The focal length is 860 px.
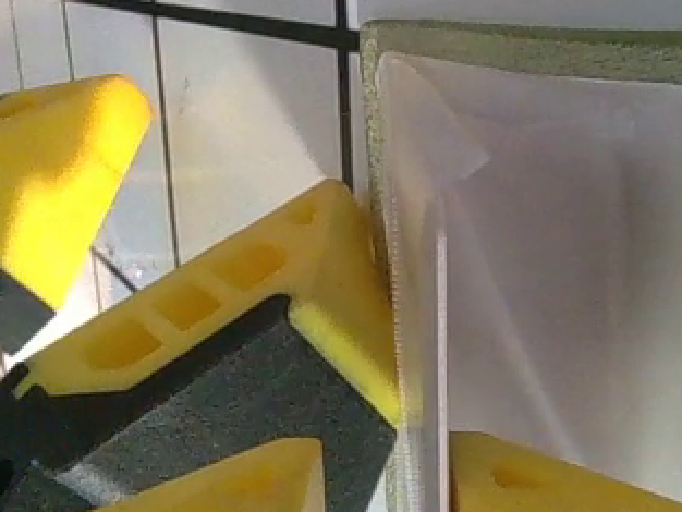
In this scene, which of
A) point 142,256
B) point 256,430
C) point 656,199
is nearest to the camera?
point 656,199

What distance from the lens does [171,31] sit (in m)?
0.223

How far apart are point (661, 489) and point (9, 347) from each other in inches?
6.86

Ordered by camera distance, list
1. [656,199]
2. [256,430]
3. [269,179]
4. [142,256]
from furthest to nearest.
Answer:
[142,256], [269,179], [256,430], [656,199]

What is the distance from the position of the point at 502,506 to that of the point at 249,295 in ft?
0.201

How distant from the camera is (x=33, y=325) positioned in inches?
9.09

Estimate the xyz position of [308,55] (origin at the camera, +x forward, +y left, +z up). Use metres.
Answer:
(0.163, 0.006, 0.039)

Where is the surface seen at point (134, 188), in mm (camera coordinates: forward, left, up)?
(282, 67, 22)

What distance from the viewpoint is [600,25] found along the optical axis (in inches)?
3.93

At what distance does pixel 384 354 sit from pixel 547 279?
32 millimetres

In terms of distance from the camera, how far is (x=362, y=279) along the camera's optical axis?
140mm

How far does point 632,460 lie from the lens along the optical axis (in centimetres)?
11.1

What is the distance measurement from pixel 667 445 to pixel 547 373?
0.065ft

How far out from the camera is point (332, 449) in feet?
0.436

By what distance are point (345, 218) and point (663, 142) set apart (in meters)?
0.062

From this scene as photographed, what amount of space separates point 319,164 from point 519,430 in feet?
0.218

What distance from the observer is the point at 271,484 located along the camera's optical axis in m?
0.080

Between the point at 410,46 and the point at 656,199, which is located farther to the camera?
the point at 410,46

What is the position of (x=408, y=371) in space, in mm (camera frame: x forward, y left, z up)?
(137, -11, -18)

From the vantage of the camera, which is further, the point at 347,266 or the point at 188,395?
the point at 347,266

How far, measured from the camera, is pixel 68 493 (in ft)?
0.365

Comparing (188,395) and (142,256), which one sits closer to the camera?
(188,395)

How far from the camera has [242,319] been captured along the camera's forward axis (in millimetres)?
123
